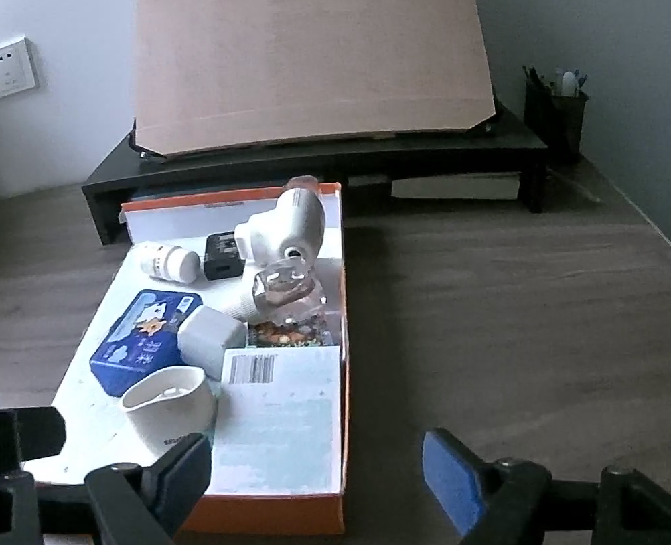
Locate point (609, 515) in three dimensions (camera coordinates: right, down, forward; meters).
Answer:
(0.045, 0.038, 0.065)

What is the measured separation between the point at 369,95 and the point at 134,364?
0.352 meters

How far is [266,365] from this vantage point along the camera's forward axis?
11.07 inches

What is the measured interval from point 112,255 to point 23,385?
187mm

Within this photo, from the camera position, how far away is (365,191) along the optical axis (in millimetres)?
548

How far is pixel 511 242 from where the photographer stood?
0.465m

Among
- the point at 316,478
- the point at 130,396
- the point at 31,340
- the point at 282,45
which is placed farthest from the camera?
the point at 282,45

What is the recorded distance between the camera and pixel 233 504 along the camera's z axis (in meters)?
0.226

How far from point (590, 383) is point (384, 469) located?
164mm

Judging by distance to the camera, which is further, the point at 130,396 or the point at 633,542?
the point at 130,396

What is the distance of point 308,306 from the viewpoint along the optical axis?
0.338 meters

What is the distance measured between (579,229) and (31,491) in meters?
0.521

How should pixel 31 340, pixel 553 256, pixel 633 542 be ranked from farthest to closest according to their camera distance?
1. pixel 553 256
2. pixel 31 340
3. pixel 633 542

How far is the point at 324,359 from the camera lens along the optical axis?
28.3cm

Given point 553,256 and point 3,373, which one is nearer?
point 3,373

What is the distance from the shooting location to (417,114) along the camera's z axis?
0.483 meters

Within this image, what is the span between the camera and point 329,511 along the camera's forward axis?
0.230 m

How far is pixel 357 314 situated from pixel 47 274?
0.344 m

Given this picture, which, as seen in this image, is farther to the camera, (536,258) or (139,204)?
(139,204)

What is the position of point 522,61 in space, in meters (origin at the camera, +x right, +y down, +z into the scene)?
(0.261, -0.300, 0.621)

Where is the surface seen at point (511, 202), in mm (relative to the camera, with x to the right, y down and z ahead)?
(195, -80, 529)

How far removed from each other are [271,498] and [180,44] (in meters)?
0.480

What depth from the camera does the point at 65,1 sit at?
1.783 feet
